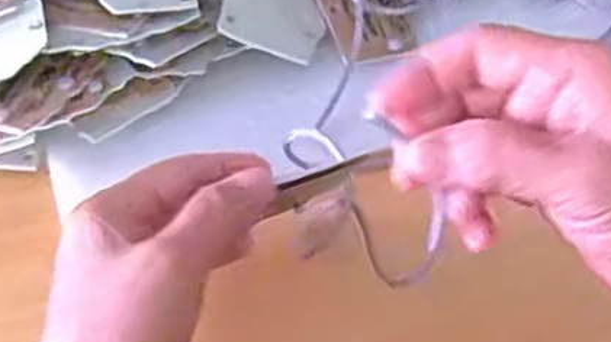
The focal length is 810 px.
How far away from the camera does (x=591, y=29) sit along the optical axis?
1.482ft

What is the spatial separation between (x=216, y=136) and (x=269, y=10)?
0.077 meters

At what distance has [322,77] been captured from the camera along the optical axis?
0.421 meters

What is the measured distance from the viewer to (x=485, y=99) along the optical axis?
11.10 inches

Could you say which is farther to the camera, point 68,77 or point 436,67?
point 68,77

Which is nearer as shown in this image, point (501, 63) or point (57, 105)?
point (501, 63)

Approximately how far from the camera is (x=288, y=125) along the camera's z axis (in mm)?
415

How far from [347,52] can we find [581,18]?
5.30 inches

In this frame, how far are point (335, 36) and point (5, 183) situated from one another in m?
0.185

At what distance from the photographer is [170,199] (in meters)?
0.312

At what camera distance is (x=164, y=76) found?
409mm

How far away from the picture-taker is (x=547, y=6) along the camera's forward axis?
456mm

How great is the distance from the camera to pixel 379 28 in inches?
17.45

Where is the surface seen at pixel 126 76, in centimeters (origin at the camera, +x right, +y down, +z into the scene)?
(-8.9, -4.7, 40.1)

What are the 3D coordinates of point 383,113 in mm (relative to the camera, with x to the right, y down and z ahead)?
(27, -20, 280)

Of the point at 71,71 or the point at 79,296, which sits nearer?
the point at 79,296

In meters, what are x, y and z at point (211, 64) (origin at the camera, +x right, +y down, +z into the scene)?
(-0.049, -0.055, 0.416)

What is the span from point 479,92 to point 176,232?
0.380 feet

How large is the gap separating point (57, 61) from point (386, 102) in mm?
188

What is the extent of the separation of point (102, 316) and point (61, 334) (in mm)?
16

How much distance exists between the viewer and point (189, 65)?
1.356 ft
